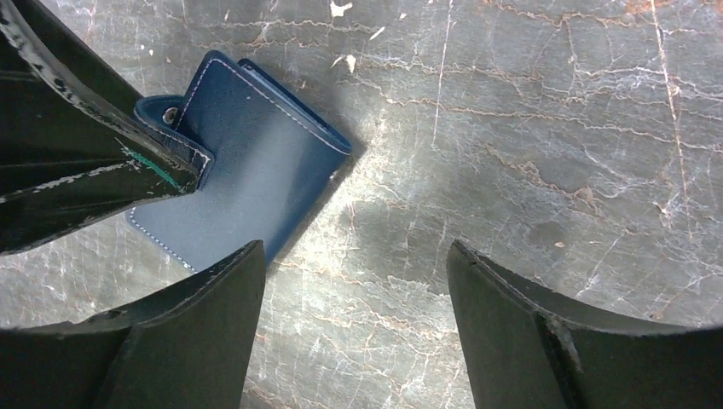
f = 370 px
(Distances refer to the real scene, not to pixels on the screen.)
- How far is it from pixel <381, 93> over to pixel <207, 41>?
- roughly 4.0 inches
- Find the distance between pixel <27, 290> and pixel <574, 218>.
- roughly 14.8 inches
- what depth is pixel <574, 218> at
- roughly 5.9 inches
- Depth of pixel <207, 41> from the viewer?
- roughly 7.8 inches
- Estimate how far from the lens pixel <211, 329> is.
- roughly 3.7 inches
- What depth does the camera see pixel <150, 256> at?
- roughly 9.2 inches
